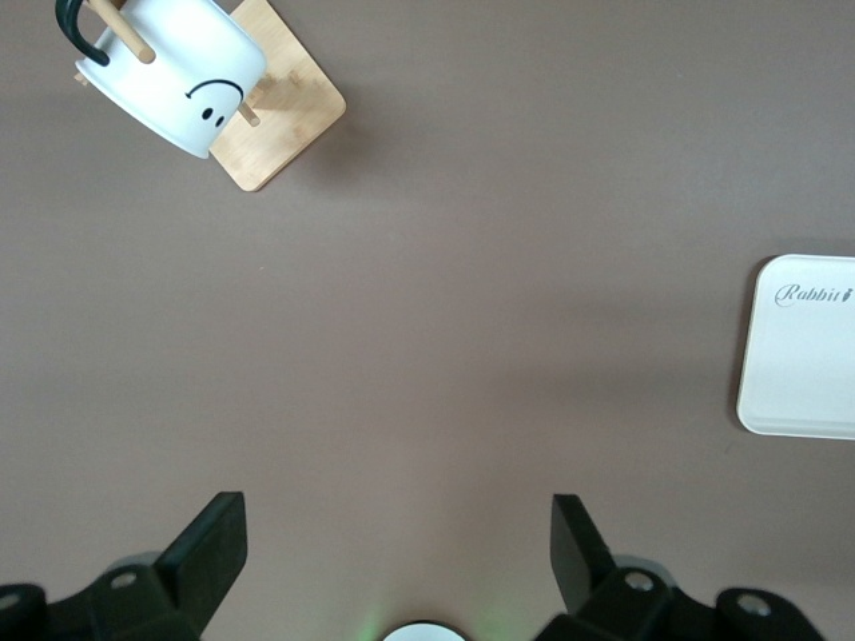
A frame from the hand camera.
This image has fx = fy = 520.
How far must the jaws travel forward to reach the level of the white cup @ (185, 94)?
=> About 6.7in along the axis.
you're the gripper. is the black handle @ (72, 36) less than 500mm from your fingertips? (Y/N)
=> Y.
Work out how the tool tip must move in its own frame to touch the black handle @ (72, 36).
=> The gripper should go 7.4in left, 8.3in up and 5.5in forward.
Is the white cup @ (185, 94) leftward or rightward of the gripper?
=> The answer is left.
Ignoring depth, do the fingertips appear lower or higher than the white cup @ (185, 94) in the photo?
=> In the photo, the fingertips appear lower than the white cup @ (185, 94).
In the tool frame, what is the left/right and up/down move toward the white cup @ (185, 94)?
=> Aligning the claw with the white cup @ (185, 94) in the gripper's own frame takes 5.6in left and 7.6in up.
